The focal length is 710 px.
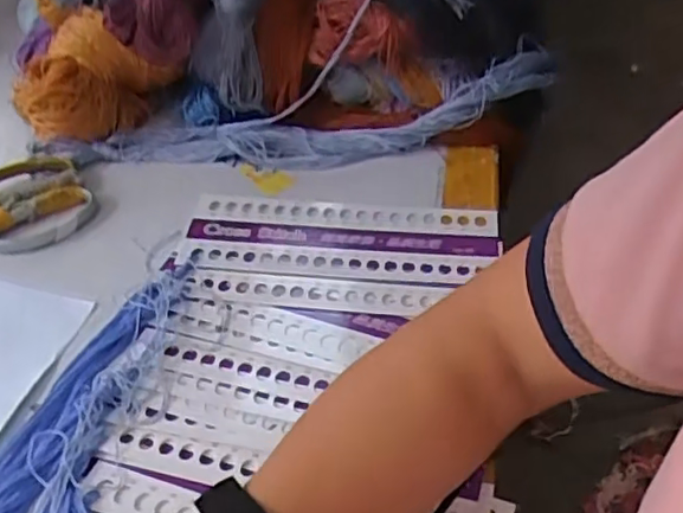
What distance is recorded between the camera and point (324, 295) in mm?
518

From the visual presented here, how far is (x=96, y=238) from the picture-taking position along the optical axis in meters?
0.570

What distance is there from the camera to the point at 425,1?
0.650m

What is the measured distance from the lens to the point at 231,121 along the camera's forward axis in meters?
0.673

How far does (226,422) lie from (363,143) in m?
0.307

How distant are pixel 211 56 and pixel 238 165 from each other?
100 mm

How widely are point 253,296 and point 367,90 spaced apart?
0.867 feet

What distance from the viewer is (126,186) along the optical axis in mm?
616

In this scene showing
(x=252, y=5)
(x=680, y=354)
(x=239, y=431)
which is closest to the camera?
(x=680, y=354)

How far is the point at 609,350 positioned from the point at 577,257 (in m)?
0.038

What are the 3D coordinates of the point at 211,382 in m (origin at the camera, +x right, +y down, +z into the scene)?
(-0.086, 0.083, 0.459)

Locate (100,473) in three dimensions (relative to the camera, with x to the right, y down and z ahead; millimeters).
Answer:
(-145, 130, 413)

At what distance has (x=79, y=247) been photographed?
0.563 m

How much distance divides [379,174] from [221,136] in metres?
0.149

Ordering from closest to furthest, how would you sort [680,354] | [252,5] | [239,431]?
[680,354]
[239,431]
[252,5]

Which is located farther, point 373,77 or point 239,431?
point 373,77

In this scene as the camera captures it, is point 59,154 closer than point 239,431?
No

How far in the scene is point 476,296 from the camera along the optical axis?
33.8 centimetres

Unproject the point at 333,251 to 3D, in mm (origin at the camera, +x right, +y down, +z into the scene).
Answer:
(-6, -3, 550)

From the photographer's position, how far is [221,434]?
0.430 metres

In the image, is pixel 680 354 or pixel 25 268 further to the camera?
pixel 25 268

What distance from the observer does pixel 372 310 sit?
0.505 m

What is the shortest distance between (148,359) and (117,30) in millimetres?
294
